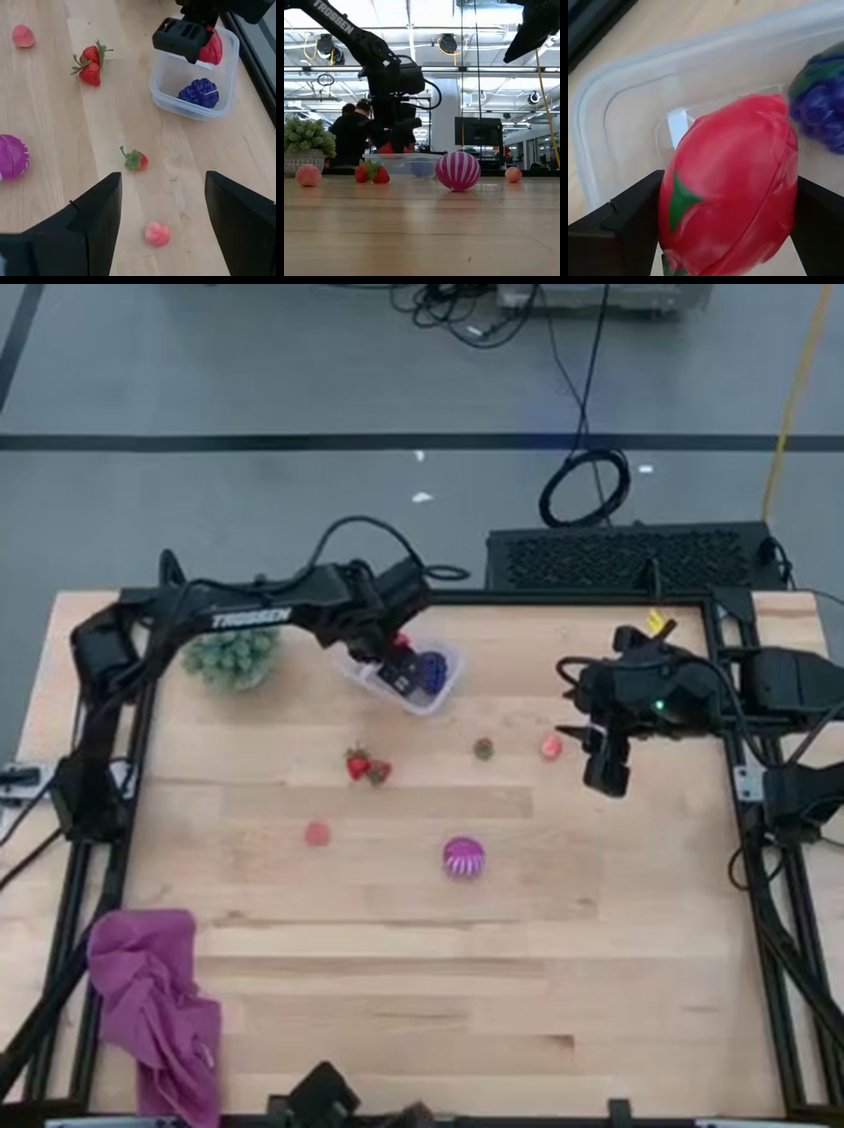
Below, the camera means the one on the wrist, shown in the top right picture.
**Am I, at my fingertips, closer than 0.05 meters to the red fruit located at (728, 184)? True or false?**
true

